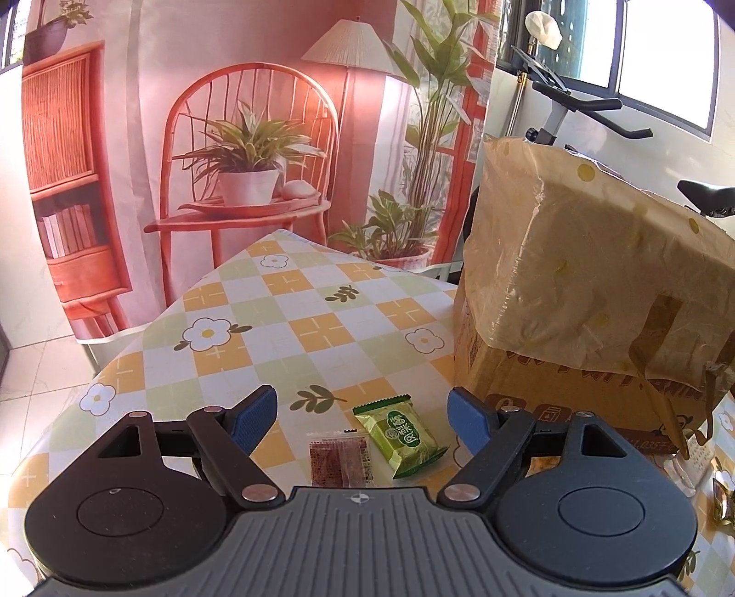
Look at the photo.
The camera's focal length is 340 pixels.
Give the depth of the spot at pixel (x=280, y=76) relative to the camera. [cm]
58.8cm
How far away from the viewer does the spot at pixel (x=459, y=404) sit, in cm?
12.5cm
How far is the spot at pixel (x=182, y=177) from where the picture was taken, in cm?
62.2cm
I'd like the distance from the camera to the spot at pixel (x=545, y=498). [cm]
5.3cm
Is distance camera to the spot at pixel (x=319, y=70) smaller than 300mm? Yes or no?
no
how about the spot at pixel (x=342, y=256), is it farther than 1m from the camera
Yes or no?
no
